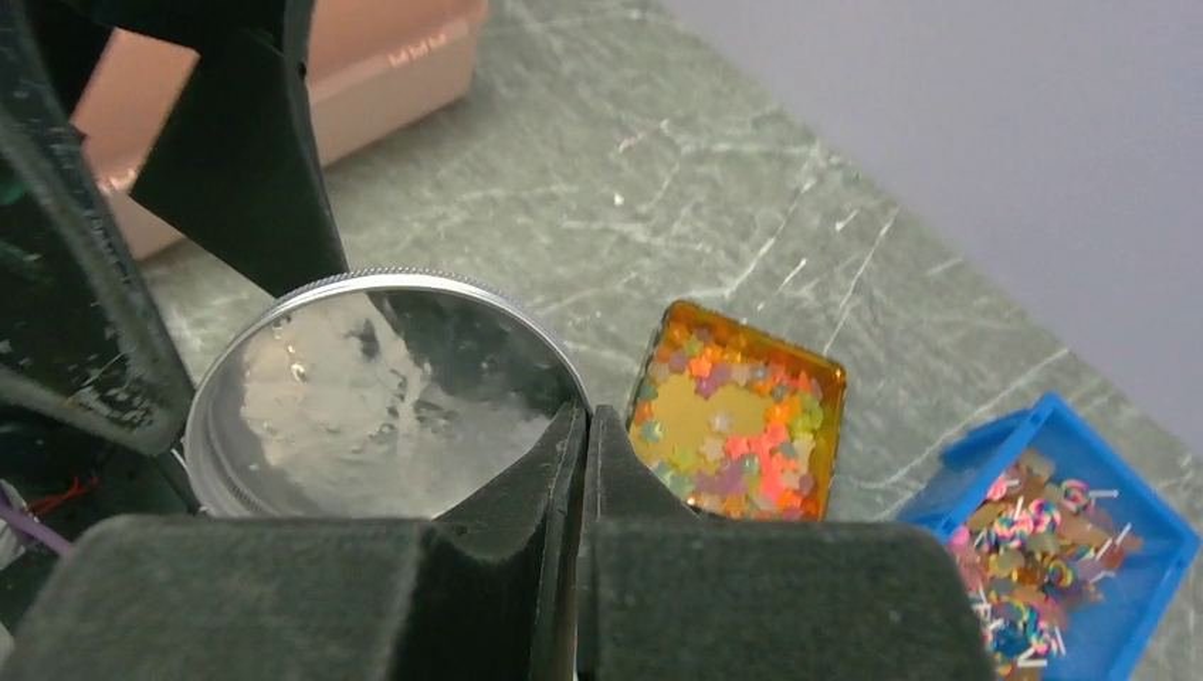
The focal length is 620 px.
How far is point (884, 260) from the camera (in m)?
0.679
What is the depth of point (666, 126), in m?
0.696
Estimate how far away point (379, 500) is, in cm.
16.8
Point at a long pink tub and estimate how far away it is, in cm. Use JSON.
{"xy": [399, 71], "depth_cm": 52.4}
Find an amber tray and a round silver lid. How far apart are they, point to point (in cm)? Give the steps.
Amber tray: at (666, 341), depth ≈ 56.5 cm
Round silver lid: at (383, 390), depth ≈ 15.3 cm
Difference across the image ≈ 10.6 cm
Depth difference = 56.5 - 15.3 = 41.2 cm
Distance = √(difference across the image² + depth difference²) = √(10.6² + 41.2²) = 42.5 cm
